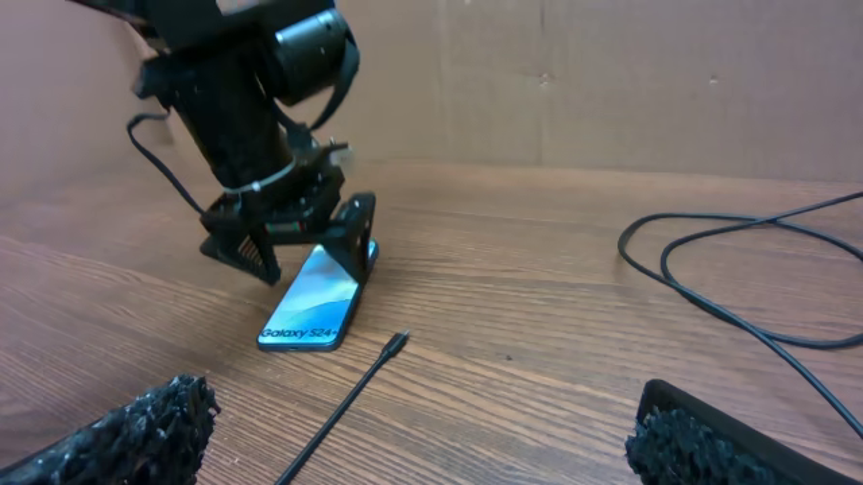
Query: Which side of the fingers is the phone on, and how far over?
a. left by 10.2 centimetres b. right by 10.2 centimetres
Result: a.
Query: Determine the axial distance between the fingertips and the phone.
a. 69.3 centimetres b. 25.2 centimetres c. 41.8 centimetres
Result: b.
